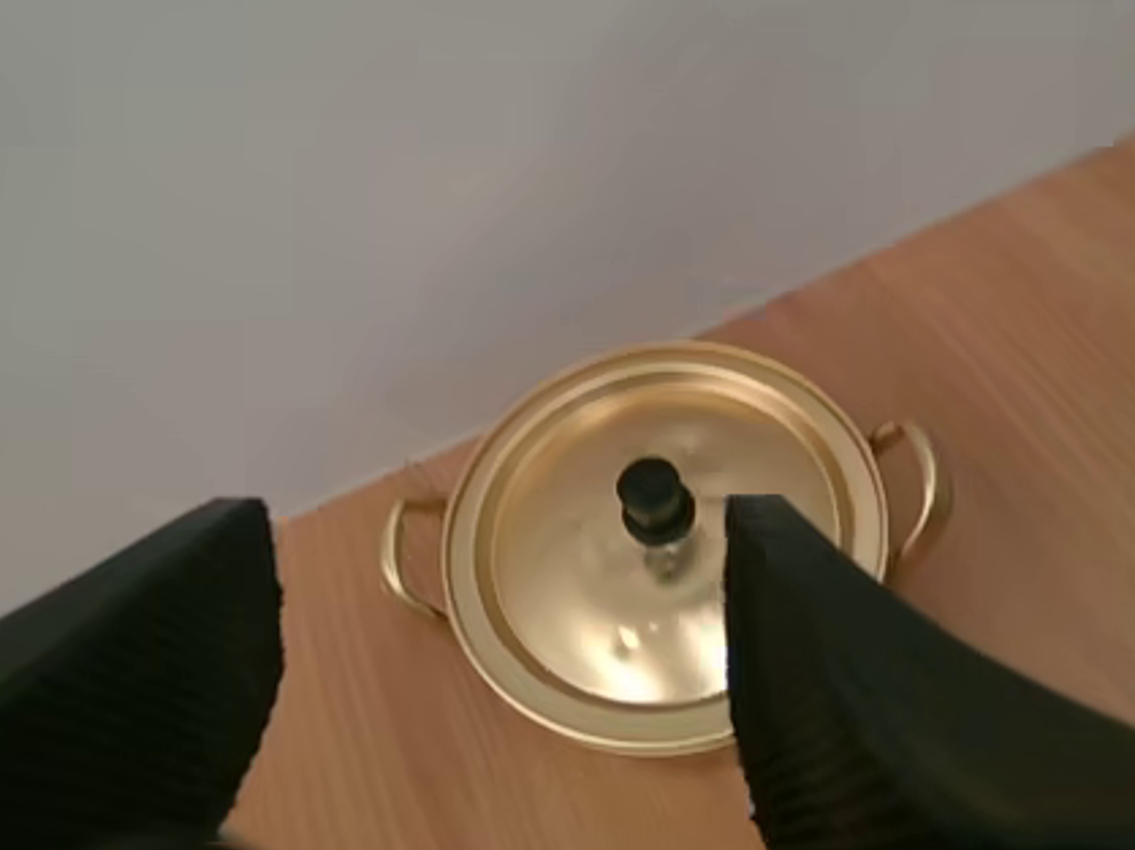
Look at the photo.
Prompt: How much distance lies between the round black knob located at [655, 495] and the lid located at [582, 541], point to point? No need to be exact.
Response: Just about 4 cm.

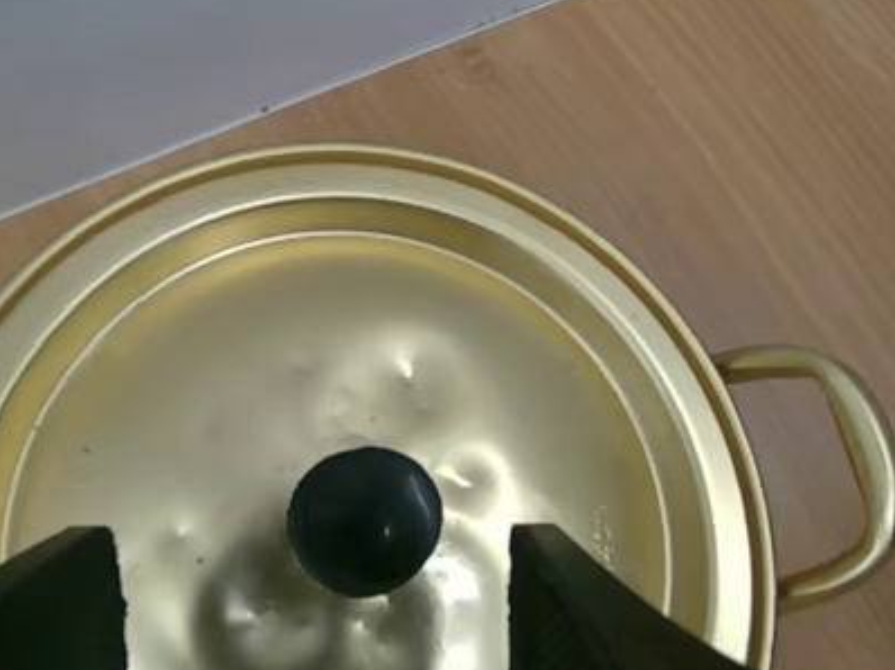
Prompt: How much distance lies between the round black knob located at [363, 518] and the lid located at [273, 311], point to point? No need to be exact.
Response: Just about 6 cm.

